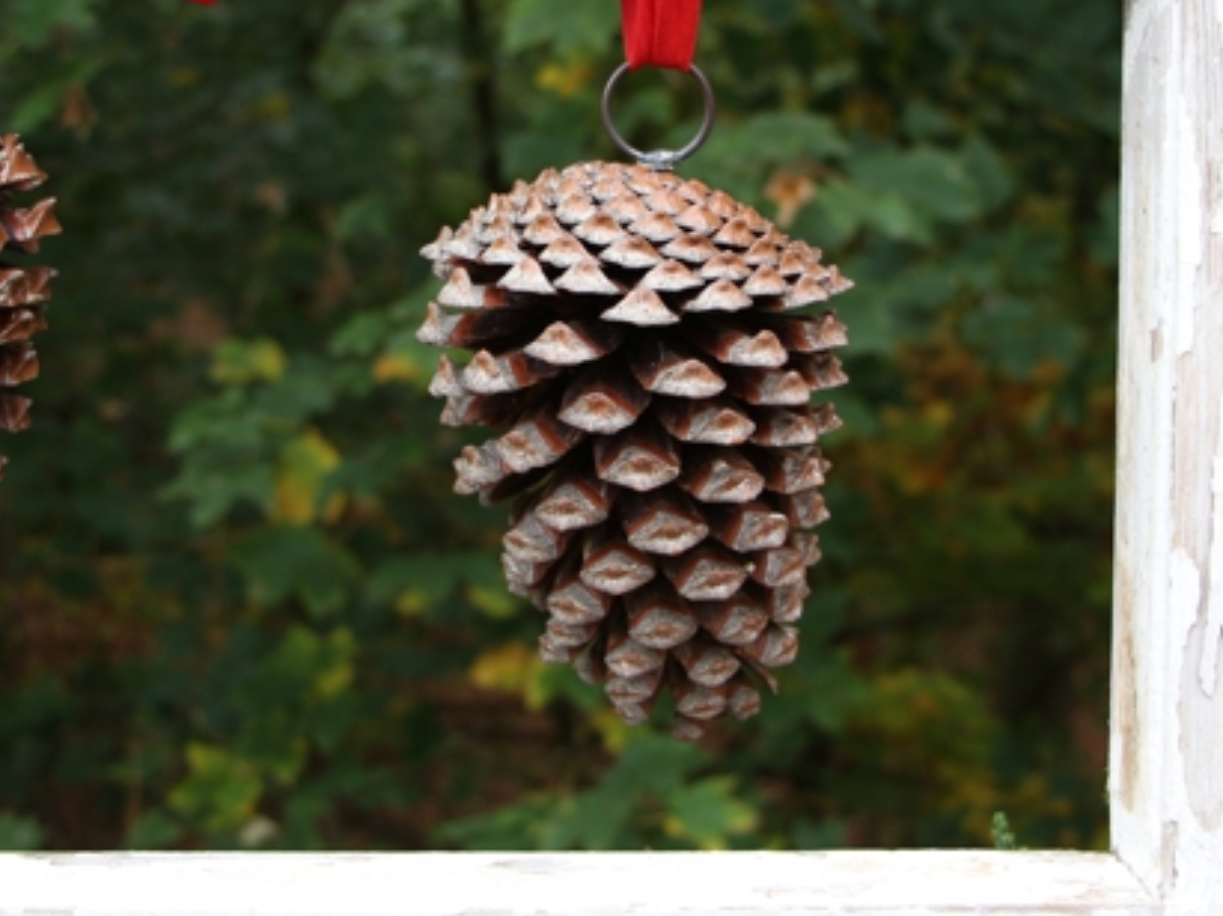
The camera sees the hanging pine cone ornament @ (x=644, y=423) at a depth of 57.4 centimeters.
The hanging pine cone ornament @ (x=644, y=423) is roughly 9.0 centimeters across.
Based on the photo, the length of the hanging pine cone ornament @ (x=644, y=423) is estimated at 13.0 centimeters.
